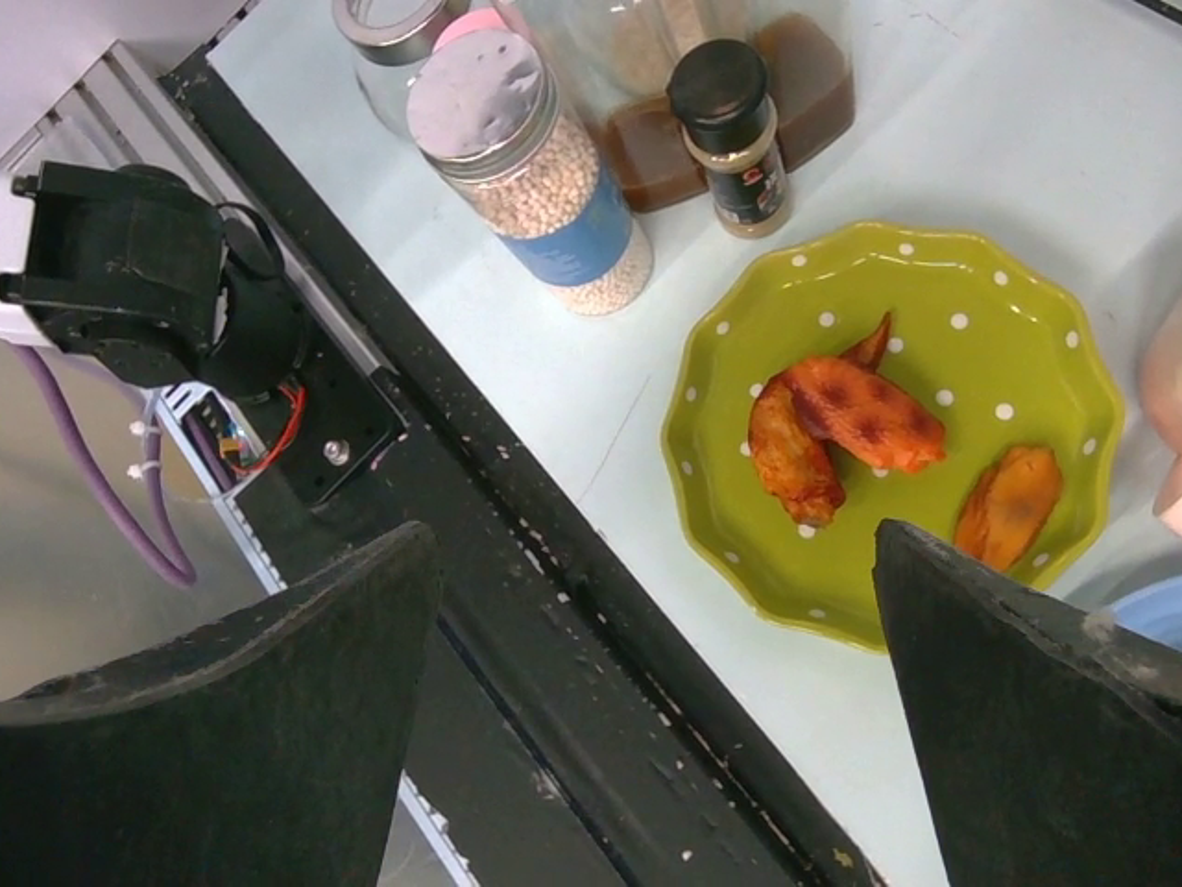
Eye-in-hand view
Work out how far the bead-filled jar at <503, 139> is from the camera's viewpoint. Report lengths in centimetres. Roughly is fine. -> about 29 cm
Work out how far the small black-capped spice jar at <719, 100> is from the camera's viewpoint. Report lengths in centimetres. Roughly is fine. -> about 32 cm
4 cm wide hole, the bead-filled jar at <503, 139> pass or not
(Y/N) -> N
